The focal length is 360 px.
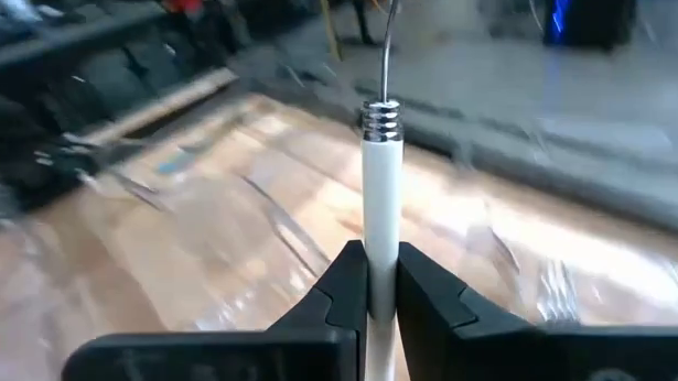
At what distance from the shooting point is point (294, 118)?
0.574m

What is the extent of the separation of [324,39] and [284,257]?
11.498ft

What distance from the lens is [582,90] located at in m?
2.025

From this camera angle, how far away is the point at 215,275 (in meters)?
0.352

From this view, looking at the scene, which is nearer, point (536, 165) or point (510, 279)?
point (510, 279)

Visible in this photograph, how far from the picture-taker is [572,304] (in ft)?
0.817

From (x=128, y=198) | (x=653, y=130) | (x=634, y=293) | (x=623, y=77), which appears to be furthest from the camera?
(x=623, y=77)

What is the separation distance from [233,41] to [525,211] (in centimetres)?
319.8

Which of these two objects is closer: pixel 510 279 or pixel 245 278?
pixel 510 279

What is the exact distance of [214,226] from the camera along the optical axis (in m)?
0.410

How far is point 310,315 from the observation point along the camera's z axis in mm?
62

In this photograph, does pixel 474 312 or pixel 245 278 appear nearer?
pixel 474 312

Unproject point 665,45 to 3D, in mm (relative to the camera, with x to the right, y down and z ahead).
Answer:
(2083, -926, 2198)

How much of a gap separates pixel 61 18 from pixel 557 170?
1.089 meters

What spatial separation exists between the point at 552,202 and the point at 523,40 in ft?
9.715

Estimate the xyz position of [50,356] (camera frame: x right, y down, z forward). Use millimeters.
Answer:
(-257, 148, 321)

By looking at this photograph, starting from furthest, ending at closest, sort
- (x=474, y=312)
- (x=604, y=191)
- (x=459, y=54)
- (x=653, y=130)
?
(x=459, y=54)
(x=653, y=130)
(x=604, y=191)
(x=474, y=312)

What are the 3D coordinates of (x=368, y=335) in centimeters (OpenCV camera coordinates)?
(0.8, 3.9, 9.6)

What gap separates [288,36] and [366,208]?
3.125 m

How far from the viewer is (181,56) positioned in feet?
10.578

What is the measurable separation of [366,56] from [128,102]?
2054 millimetres

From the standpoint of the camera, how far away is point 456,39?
299.6 centimetres

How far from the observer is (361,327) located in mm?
62
